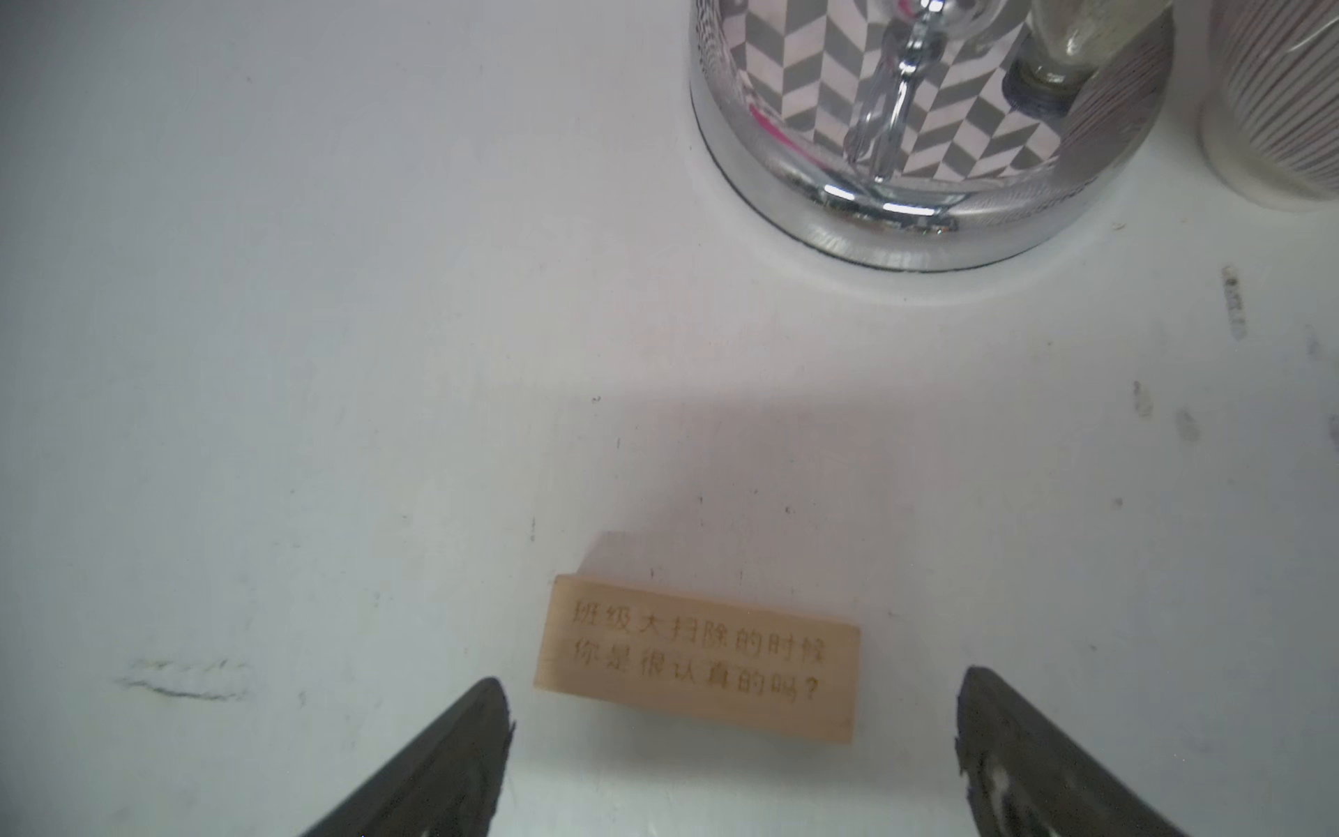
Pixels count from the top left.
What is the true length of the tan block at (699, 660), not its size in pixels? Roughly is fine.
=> Around 7 centimeters
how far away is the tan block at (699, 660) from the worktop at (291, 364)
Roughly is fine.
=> Around 16 centimeters
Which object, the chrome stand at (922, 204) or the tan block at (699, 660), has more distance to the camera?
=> The chrome stand
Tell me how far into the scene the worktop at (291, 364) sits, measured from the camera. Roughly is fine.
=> Around 15 centimeters
